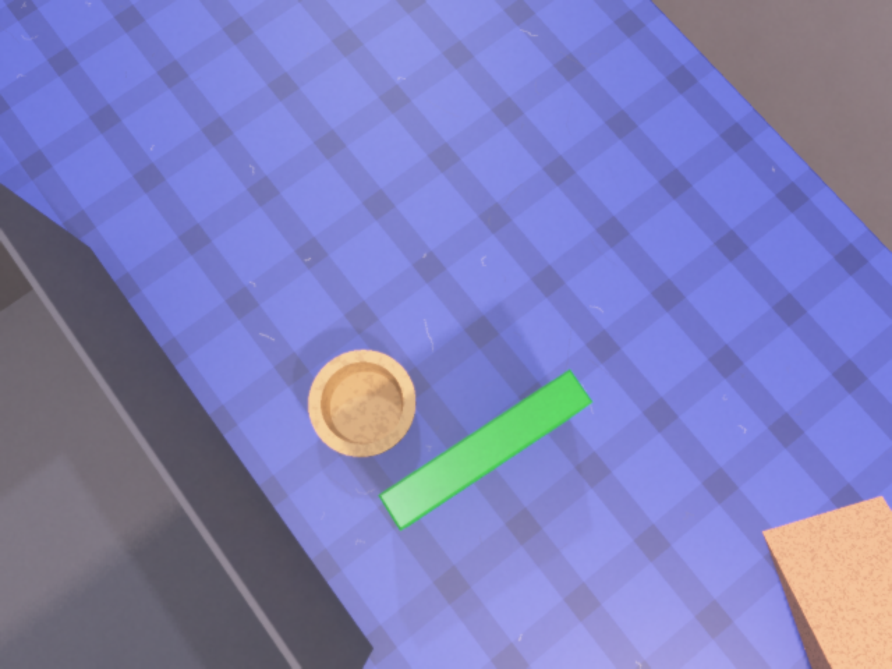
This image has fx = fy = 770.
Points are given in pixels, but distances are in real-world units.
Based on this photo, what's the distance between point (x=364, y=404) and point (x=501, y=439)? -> about 63 millimetres
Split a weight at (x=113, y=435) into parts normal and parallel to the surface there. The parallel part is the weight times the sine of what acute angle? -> about 0 deg
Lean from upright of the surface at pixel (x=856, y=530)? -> about 69 deg
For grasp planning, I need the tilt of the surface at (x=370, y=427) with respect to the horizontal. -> about 0 deg
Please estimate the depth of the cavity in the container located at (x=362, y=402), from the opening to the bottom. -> about 12 millimetres
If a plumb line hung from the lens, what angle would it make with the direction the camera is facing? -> about 13 deg
